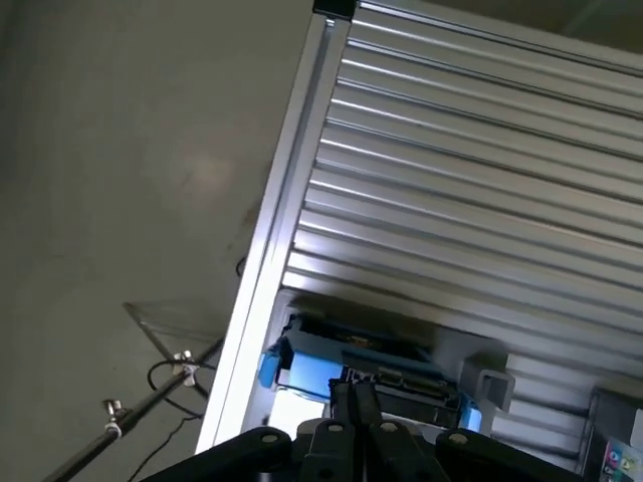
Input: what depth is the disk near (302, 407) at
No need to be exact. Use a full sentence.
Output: The estimated depth of the disk near (302, 407) from the camera is 34 cm.
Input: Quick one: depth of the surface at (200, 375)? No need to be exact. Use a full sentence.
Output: The estimated depth of the surface at (200, 375) from the camera is 102 cm.
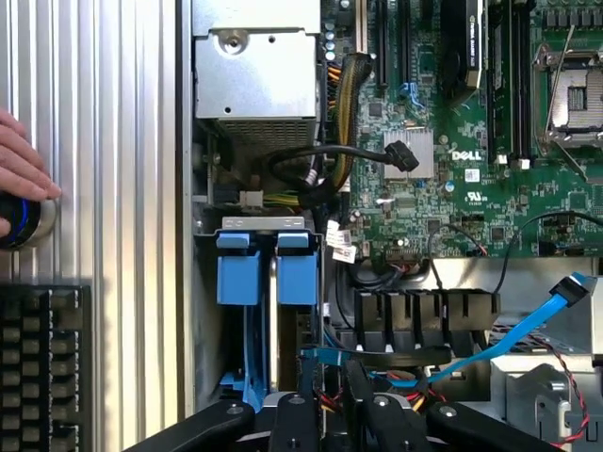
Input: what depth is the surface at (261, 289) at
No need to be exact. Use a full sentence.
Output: The estimated depth of the surface at (261, 289) from the camera is 21 cm.
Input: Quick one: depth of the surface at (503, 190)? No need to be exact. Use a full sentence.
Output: The estimated depth of the surface at (503, 190) from the camera is 34 cm.
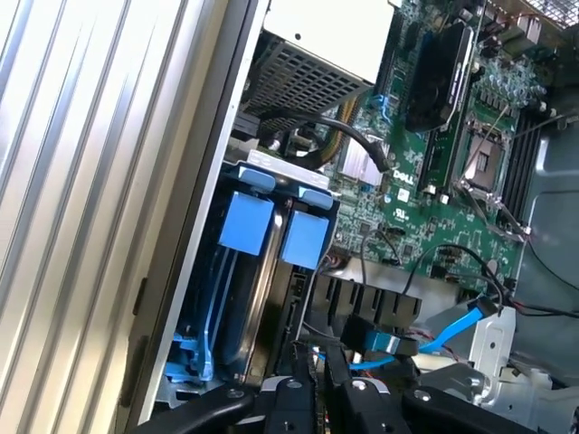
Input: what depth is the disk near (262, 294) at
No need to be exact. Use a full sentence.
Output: The estimated depth of the disk near (262, 294) from the camera is 18 cm.
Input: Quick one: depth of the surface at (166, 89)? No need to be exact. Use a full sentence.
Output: The estimated depth of the surface at (166, 89) from the camera is 31 cm.
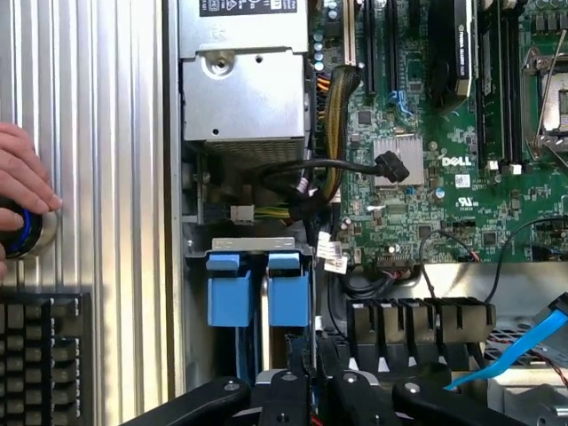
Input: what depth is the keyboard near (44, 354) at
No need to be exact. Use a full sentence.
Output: The estimated depth of the keyboard near (44, 354) from the camera is 32 cm.
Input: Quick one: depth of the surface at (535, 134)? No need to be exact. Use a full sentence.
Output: The estimated depth of the surface at (535, 134) from the camera is 31 cm.
